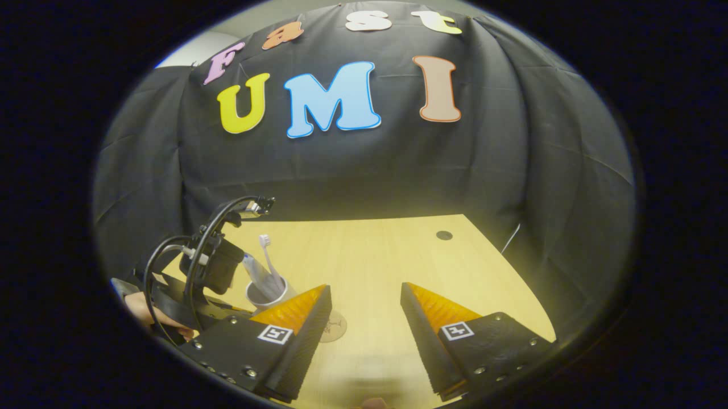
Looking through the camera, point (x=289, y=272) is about 16.6 inches away.
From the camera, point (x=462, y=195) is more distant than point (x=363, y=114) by 3.3 inches.
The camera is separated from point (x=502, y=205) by 21.9 inches.
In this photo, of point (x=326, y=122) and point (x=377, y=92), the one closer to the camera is point (x=377, y=92).
